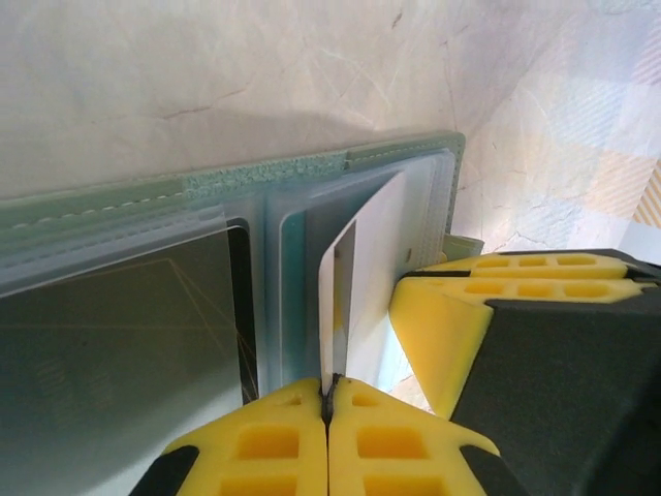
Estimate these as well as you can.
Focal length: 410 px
how much further is the pale credit card at x=362, y=258 than the surface at x=123, y=165 from the cam
Give it in mm. Answer in JSON.
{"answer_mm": 38}

how much further is the open card holder at x=310, y=171 than the surface at x=182, y=183 from the cam
Give it in mm. Answer in JSON.
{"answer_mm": 21}

how much further is the surface at x=566, y=247 than the surface at x=121, y=138 from the cam
Give it in mm. Answer in JSON.
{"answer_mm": 251}

how much further is the surface at x=449, y=114 than the surface at x=328, y=111 from the cam
Give it in mm. Answer in JSON.
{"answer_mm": 36}

what is distance of the surface at x=522, y=142 to the camera
Give it in mm. Answer in JSON.
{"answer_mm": 180}

